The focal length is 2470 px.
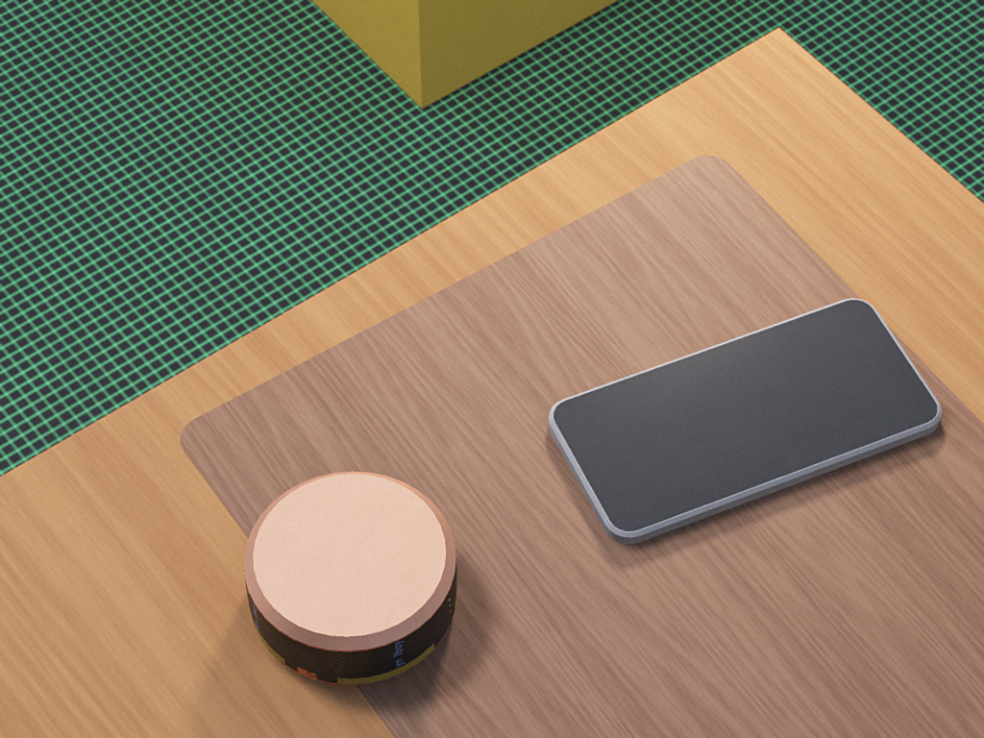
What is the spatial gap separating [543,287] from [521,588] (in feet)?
0.52

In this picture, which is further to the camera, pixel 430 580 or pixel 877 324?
pixel 877 324

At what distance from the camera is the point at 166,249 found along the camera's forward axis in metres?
2.27

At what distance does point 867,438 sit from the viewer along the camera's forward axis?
105.4 centimetres

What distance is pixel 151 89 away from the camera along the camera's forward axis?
2.39m

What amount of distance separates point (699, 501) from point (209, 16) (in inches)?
59.80

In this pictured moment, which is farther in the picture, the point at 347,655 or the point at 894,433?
the point at 894,433

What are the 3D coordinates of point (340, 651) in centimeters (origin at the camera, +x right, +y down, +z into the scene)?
(-5.9, 11.1, 96.6)

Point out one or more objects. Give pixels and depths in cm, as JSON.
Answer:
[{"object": "can", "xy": [351, 578], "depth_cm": 98.0}]

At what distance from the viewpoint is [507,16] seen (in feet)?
7.75

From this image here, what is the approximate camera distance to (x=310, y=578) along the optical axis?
3.216 feet

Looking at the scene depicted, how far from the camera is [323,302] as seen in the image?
1.11 m

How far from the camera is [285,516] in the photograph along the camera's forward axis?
1.00 m

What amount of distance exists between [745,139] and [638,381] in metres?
0.16

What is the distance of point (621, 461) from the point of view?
1047mm

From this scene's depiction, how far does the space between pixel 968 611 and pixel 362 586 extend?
0.25m

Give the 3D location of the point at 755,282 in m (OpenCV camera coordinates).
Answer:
(0.119, -0.039, 1.116)
